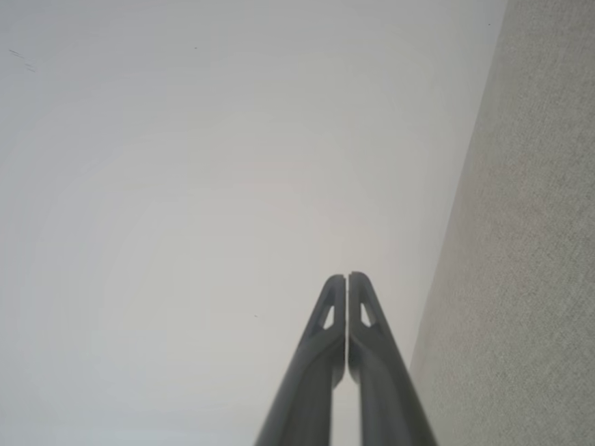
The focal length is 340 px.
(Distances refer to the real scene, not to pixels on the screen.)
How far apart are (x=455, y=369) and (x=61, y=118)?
2.042 feet

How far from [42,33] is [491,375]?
0.66 meters

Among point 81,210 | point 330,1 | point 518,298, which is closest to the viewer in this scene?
point 518,298

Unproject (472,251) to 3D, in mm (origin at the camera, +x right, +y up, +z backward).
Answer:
(183, -29, -333)

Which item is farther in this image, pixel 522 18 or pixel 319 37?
pixel 319 37

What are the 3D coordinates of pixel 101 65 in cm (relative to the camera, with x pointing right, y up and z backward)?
(-26.3, 21.3, -48.3)

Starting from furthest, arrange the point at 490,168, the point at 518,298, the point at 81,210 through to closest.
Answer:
the point at 81,210, the point at 490,168, the point at 518,298

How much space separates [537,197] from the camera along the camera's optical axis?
21.6 centimetres

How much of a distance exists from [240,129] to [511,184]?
0.38m

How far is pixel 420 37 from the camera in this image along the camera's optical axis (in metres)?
0.45

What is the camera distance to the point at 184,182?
556mm

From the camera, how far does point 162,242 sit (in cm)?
60.4

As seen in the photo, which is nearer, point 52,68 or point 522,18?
point 522,18

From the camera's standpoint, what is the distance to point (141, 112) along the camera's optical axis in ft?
1.67

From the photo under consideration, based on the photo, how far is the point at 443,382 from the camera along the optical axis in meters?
0.40

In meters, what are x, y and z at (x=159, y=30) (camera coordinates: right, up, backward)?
(-0.179, 0.253, -0.462)

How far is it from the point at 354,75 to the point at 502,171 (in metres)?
0.27

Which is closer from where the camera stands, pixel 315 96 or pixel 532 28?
pixel 532 28

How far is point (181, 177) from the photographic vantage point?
21.78 inches

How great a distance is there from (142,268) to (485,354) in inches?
21.96

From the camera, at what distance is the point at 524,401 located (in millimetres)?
217

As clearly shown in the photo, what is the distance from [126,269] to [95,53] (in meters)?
0.34

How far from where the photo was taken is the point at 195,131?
1.706 ft
